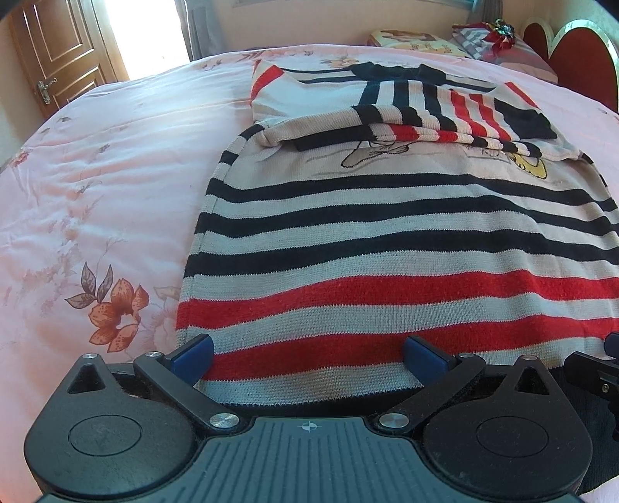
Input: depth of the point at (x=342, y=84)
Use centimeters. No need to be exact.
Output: 33 cm
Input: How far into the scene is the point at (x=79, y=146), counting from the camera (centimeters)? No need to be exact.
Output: 35 cm
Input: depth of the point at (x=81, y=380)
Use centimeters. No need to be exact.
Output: 7 cm
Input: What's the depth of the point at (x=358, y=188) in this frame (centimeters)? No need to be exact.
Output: 21 cm
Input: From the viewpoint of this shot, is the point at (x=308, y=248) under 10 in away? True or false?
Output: True
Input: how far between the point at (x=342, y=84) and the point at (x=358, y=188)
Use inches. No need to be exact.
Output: 9 in
